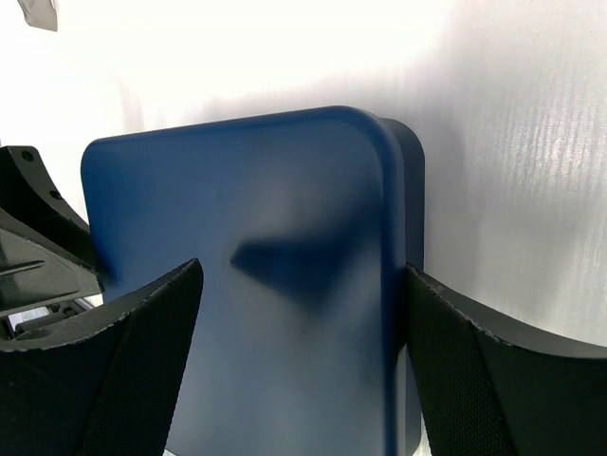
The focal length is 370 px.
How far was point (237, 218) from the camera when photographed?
15.3 centimetres

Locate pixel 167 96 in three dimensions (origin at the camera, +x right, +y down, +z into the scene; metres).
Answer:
(-0.107, -0.102, 0.287)

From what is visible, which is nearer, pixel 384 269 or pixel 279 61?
pixel 384 269

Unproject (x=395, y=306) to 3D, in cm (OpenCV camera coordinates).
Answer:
(3.1, 2.7, 12.6)

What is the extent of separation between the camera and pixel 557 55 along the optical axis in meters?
0.131

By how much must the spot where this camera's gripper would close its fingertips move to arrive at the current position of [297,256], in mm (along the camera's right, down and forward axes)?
(0, -7, -9)

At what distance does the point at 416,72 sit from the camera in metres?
0.164

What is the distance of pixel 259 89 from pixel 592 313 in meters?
0.198

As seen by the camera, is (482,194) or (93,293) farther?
(93,293)

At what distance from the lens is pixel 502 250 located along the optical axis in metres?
0.153

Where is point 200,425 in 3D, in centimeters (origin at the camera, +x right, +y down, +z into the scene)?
(-5.4, 10.3, 19.2)

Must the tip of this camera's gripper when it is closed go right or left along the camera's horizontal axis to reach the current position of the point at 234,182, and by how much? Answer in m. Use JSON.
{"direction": "left", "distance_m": 0.026}

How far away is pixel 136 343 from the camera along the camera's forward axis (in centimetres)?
9.1

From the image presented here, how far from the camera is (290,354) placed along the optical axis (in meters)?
0.150

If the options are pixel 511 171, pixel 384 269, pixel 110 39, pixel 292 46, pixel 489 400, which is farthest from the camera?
pixel 110 39

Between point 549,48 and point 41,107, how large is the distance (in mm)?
551

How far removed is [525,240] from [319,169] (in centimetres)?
8.9

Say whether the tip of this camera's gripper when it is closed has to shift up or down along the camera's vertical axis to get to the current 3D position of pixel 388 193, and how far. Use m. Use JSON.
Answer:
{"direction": "up", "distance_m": 0.029}

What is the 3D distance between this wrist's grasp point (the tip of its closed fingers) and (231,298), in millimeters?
35

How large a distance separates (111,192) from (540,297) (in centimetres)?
21.0

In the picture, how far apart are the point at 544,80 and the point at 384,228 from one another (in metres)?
0.084

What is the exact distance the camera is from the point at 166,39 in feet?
0.908

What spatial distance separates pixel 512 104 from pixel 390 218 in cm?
7.2

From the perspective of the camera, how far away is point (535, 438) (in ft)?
0.214

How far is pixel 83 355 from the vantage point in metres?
0.070

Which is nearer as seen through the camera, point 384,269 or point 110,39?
point 384,269

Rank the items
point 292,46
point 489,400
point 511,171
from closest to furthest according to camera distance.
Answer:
point 489,400 < point 511,171 < point 292,46
